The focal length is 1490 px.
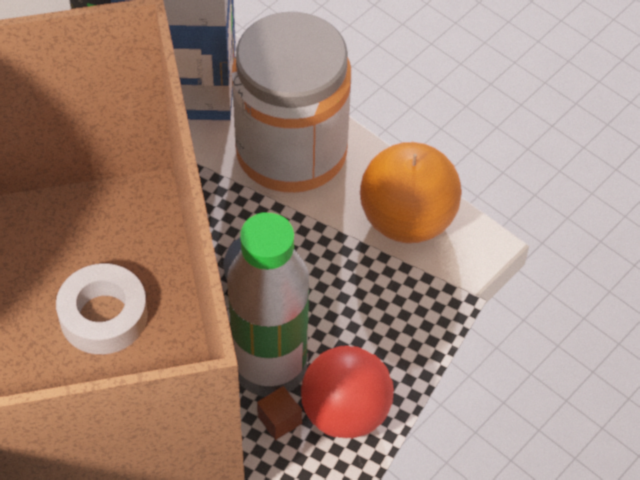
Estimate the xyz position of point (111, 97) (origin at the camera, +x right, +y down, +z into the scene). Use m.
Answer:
(-0.135, -0.092, 0.964)

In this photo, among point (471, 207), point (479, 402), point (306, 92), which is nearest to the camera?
point (306, 92)

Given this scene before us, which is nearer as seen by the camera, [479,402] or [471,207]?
[471,207]

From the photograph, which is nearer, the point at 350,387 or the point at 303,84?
the point at 350,387

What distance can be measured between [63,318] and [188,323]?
0.265 feet

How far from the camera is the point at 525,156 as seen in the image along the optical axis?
2176mm

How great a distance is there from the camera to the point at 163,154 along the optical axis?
40.37 inches

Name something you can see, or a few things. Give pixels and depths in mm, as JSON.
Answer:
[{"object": "block", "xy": [279, 413], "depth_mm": 917}, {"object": "ball", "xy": [347, 392], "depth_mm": 888}]

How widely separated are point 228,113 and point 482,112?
1.201 meters

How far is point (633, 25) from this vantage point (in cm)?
232.1

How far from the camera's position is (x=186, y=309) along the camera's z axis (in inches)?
38.45

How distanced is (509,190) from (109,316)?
4.082ft

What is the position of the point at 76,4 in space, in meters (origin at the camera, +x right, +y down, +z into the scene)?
(-0.178, -0.172, 1.087)

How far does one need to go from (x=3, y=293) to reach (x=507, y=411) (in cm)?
108.1

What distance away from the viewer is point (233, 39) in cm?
107.9

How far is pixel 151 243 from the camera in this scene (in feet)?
3.297

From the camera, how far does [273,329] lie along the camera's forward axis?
34.44 inches

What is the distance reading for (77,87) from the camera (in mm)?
949
